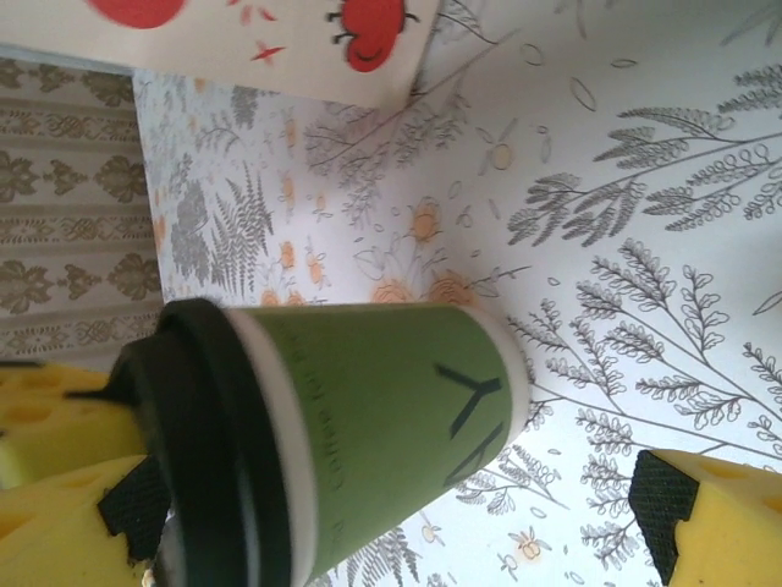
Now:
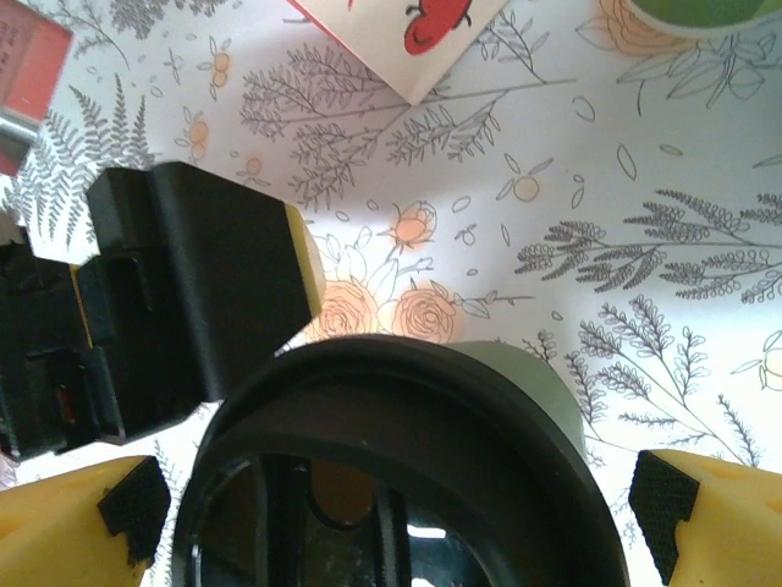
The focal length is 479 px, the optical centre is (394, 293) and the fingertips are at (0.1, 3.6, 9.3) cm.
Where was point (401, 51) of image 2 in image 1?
[354, 74]
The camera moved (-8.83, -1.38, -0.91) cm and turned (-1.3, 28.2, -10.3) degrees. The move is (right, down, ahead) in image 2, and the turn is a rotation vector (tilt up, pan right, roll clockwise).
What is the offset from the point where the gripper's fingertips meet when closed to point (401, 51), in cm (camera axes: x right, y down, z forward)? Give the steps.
Same point in image 1: (354, 74)
Lens distortion: small
Without the rotation = (354, 74) rotated by (1.3, -28.2, 10.3) degrees = (136, -4)
Shift in x = 136 - 401 = -265 px
Pixels from centre = 136 - 394 = -258 px
Depth = (focal length · move right - pixels from centre · move ahead) / shift = (479 · (-8.83) - (-258) · (-0.91)) / (-265) = (-4229.57 - 234.78) / (-265) = -4464.35 / (-265) = 16.8 cm
Right of the camera = (x - centre x) · depth / focal length = (401 - 394) · 16.8 / 479 = 0.2 cm
Down from the camera = (y - centre y) · depth / focal length = (51 - 293) · 16.8 / 479 = -8.5 cm
Offset = (right, down, depth) - fingertips = (0.2, -8.5, 16.8) - (0.1, 3.6, 9.3) = (0.1, -12.1, 7.5) cm
Between the fingers? no
